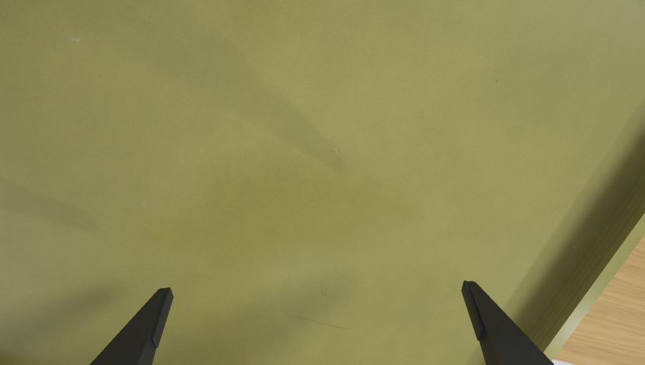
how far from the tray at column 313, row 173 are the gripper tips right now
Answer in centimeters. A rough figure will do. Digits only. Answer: 4
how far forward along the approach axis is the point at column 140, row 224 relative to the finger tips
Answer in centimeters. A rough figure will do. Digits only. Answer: 2
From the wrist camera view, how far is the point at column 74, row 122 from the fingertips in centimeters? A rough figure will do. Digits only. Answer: 9
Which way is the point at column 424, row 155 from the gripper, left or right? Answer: right
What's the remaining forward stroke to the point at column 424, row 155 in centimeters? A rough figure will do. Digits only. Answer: 4
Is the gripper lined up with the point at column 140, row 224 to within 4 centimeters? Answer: no
